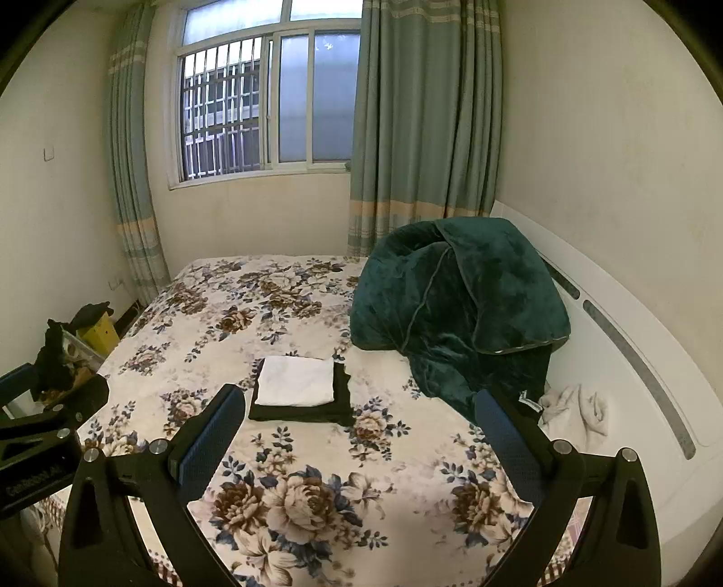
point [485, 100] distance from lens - 44.2 inches
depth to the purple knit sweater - Not visible
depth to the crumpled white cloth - 22.2 inches
